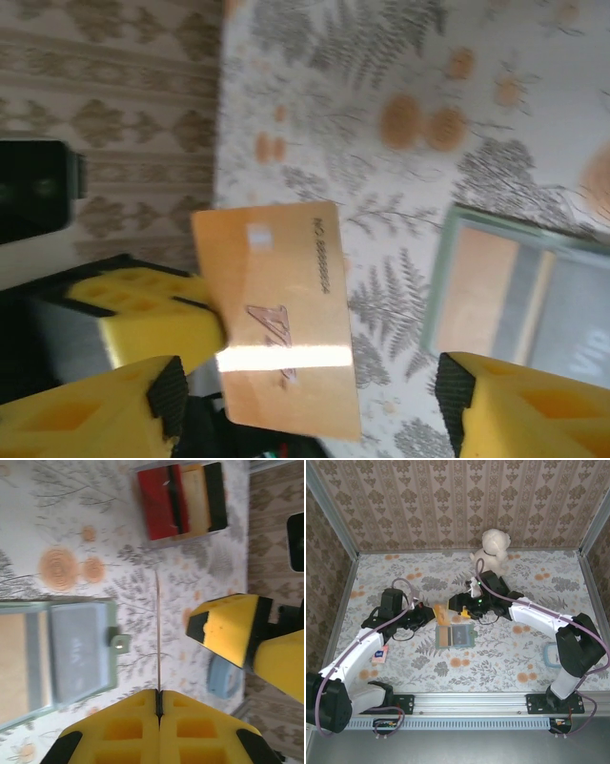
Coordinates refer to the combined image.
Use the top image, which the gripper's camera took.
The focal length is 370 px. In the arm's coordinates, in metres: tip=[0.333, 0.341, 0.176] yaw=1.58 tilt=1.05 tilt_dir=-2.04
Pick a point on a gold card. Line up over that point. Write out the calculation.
Gold card: at (276, 305)
Going straight down, the gripper lands at: (583, 292)
Gap right in the picture ≈ -0.035 m
Gap up in the picture ≈ 0.008 m, after correcting for the viewing angle (in raw pixels, the point is below the landing spot)
Picture right, in the arm's axes = (cos(yaw), sin(yaw)) = (cos(1.58), sin(1.58)) = (-0.009, 1.000)
Picture up, in the arm's axes = (-sin(yaw), cos(yaw)) = (-1.000, -0.009)
Move = gap right × picture right + gap up × picture up = -0.035 × (-0.009, 1.000) + 0.008 × (-1.000, -0.009) = (-0.008, -0.035) m
Target = tip + move = (0.333, 0.341) + (-0.008, -0.035) = (0.325, 0.306) m
Length of the move = √((-0.008)² + (-0.035)²) = 0.036 m
Lined up before moving (within 0.02 m)? 0.036 ≥ 0.02, so no
